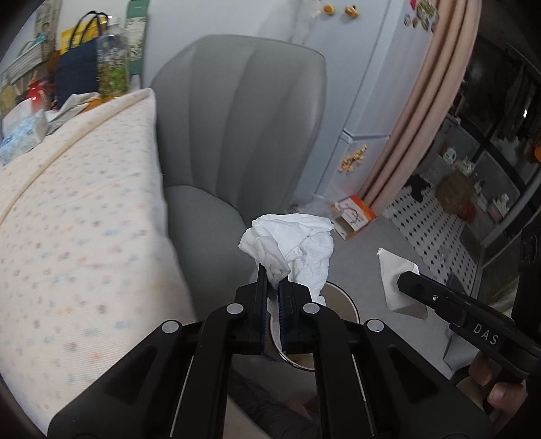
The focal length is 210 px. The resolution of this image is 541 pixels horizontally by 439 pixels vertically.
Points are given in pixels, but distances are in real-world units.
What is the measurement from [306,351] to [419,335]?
1311mm

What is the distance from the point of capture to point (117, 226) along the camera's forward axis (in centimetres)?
15.7

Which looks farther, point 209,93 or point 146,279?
point 209,93

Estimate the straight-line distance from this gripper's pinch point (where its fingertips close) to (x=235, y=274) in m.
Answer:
0.361

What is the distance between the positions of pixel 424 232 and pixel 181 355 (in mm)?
1911

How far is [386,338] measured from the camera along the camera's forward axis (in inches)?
2.23

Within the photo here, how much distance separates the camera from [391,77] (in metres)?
0.609

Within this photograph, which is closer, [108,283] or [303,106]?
[108,283]

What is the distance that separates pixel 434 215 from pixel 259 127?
82.55 inches

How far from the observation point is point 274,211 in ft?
1.484

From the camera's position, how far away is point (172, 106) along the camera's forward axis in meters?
0.457

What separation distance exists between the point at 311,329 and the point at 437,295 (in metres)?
0.115

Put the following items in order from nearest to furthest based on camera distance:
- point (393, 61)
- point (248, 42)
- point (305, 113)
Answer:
1. point (305, 113)
2. point (248, 42)
3. point (393, 61)

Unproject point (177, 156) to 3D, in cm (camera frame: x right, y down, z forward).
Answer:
(-27.2, -17.6, 54.7)

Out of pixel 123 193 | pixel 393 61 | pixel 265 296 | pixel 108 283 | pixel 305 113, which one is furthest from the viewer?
pixel 393 61

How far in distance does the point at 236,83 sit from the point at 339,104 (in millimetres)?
523

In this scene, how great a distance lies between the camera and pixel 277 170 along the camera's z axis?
0.418m

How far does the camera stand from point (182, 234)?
0.500 metres

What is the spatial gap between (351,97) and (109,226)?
88.2 centimetres

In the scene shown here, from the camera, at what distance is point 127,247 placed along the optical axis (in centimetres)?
14.8

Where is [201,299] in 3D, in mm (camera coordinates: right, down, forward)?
(-151, 180, 410)

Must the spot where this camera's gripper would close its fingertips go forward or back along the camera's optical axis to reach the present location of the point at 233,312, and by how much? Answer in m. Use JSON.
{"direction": "back", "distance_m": 0.054}

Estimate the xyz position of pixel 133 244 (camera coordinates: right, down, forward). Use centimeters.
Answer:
(-11.9, 2.5, 15.1)

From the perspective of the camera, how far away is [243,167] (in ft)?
1.675

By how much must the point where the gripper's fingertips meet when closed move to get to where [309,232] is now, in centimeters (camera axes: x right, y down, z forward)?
(2.7, -2.4, 1.2)

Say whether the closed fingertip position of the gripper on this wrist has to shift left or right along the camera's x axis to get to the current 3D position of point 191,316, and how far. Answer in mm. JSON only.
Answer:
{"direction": "left", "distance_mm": 64}
